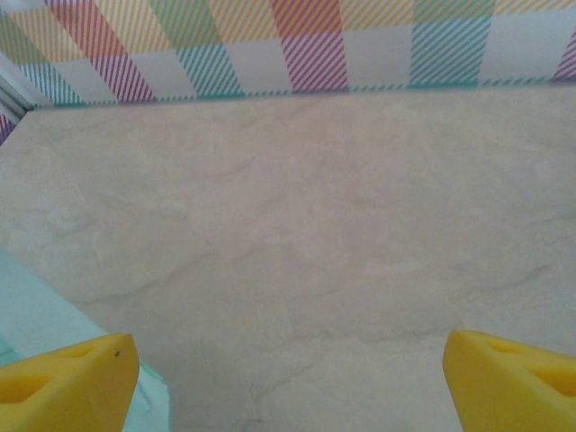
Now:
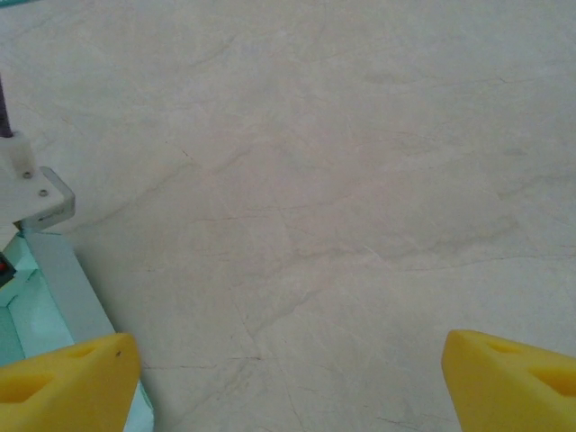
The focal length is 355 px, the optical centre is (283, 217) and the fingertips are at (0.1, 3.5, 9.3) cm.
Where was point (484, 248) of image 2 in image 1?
[438, 339]
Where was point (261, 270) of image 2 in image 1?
[266, 345]
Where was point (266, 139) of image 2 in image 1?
[276, 239]
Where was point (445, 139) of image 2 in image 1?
[411, 253]
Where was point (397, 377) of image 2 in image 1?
out of view
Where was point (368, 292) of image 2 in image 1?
[351, 369]
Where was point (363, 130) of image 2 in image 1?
[350, 241]
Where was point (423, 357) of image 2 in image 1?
[392, 424]
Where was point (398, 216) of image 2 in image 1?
[375, 309]
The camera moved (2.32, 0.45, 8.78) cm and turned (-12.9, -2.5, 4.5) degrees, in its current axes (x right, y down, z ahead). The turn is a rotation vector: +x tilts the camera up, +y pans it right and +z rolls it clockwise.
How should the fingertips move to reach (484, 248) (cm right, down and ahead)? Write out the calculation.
In image 1: (438, 339)
Lens distortion: small
Without the rotation = (438, 339) rotated by (12.9, 2.5, -4.5) degrees = (455, 244)
Disparity in x = 455 - 484 = -29 px
Pixels from centre = 455 - 283 = 172 px
Depth = (focal length × move right - pixels from centre × move ahead) / disparity = (355 × 2.32 - 172 × 8.78) / (-29) = (823.6 - 1510.16) / (-29) = -686.56 / (-29) = 23.7 cm
Right of the camera ≈ 13.6 cm
Down from the camera ≈ 2.1 cm
Offset = (right, down, depth) - fingertips = (13.6, 2.1, 23.7) - (0.1, 3.5, 9.3) = (13.5, -1.4, 14.4) cm
Would closing now pinch that exact spot? no
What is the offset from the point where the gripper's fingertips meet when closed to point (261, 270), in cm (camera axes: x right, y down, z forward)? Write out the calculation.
In image 1: (266, 345)
Lens distortion: small
Without the rotation = (266, 345) rotated by (12.9, 2.5, -4.5) degrees = (289, 260)
Disparity in x = 289 - 261 = 28 px
Pixels from centre = 289 - 283 = 6 px
Depth = (focal length × move right - pixels from centre × move ahead) / disparity = (355 × 2.32 - 6 × 8.78) / 28 = (823.6 - 52.68) / 28 = 770.92 / 28 = 27.5 cm
Right of the camera = (x - centre x) × depth / focal length = (261 - 283) × 27.5 / 355 = -1.7 cm
Down from the camera = (y - centre y) × depth / focal length = (270 - 217) × 27.5 / 355 = 4.1 cm
Offset = (right, down, depth) - fingertips = (-1.7, 4.1, 27.5) - (0.1, 3.5, 9.3) = (-1.8, 0.6, 18.2) cm
Would closing now pinch that exact spot? no
